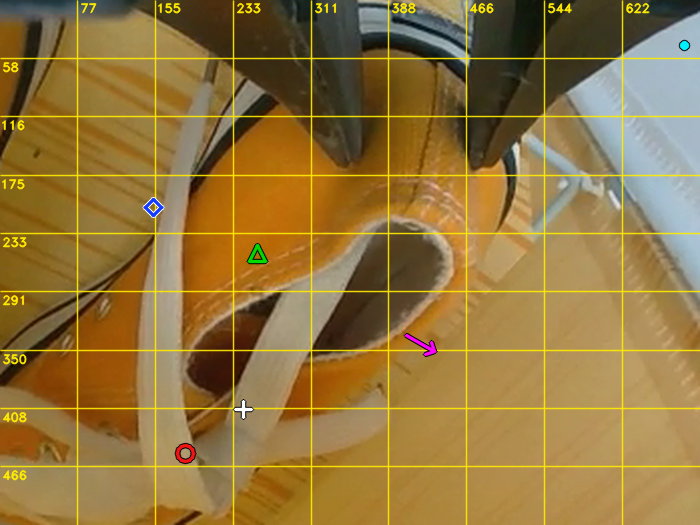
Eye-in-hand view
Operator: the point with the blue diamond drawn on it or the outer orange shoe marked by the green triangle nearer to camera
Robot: The outer orange shoe marked by the green triangle.
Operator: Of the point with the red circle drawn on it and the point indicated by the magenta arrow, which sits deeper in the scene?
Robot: The point indicated by the magenta arrow.
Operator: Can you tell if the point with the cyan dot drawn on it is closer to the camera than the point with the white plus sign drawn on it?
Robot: No.
